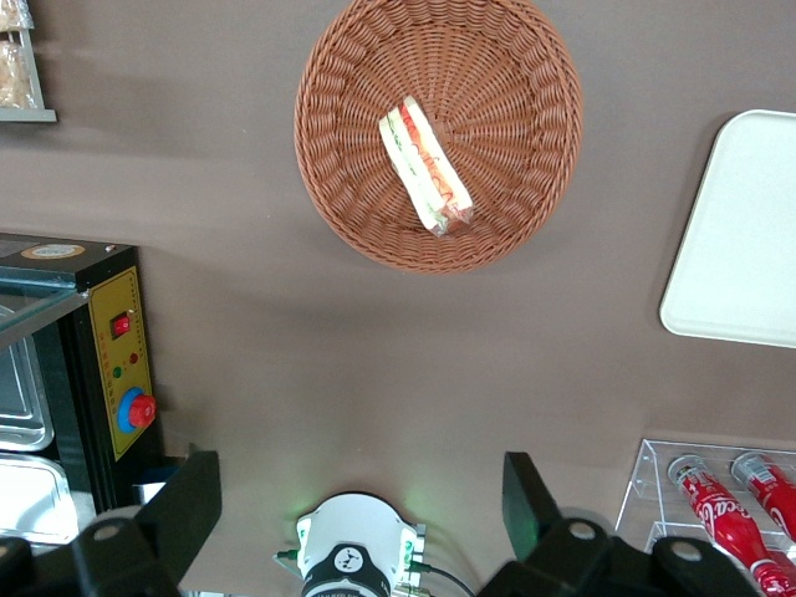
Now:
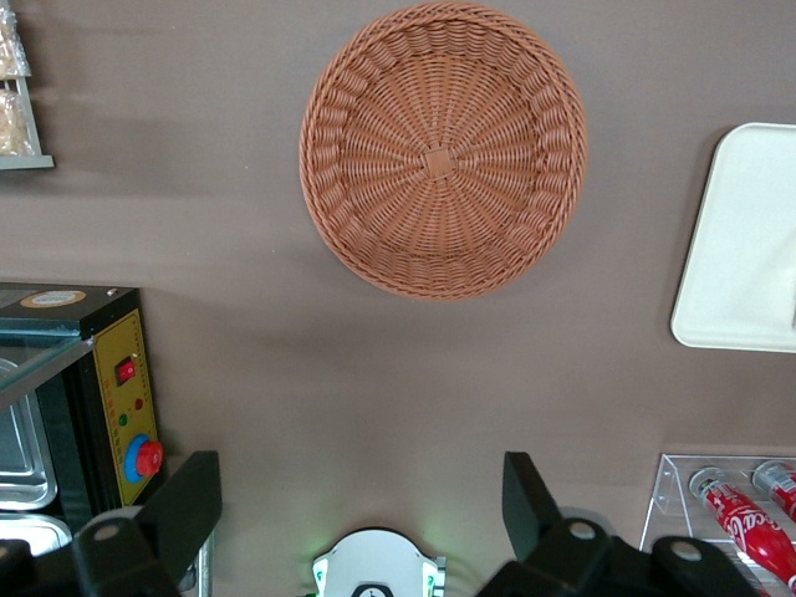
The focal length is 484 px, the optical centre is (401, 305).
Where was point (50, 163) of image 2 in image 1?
[52, 118]
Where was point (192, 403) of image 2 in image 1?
[186, 361]
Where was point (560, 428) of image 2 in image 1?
[543, 407]
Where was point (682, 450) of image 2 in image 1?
[663, 437]
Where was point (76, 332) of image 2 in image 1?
[72, 284]
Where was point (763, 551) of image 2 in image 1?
[730, 537]
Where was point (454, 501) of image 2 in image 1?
[436, 472]
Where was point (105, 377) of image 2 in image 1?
[100, 330]
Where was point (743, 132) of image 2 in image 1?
[745, 119]
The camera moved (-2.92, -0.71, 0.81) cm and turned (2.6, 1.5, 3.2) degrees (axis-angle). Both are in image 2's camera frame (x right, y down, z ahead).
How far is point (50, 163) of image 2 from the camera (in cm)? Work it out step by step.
In image 1: (52, 118)
Lens distortion: small
Without the rotation = (52, 118) rotated by (-2.6, -1.5, -3.2) degrees = (29, 159)
Disparity in x = 29 - 50 = -21 px
Pixels from centre = 29 - 401 = -372 px
Depth = (focal length · move right - pixels from centre · move ahead) / disparity = (484 · (-2.92) - (-372) · 0.81) / (-21) = (-1413.28 - (-301.32)) / (-21) = -1111.96 / (-21) = 53.0 cm
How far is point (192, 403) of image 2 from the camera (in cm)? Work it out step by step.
In image 1: (186, 361)
Lens distortion: small
Without the rotation = (186, 361) rotated by (-2.6, -1.5, -3.2) degrees = (173, 397)
Disparity in x = 173 - 192 = -19 px
Pixels from centre = 173 - 401 = -228 px
Depth = (focal length · move right - pixels from centre · move ahead) / disparity = (484 · (-2.92) - (-228) · 0.81) / (-19) = (-1413.28 - (-184.68)) / (-19) = -1228.6 / (-19) = 64.7 cm
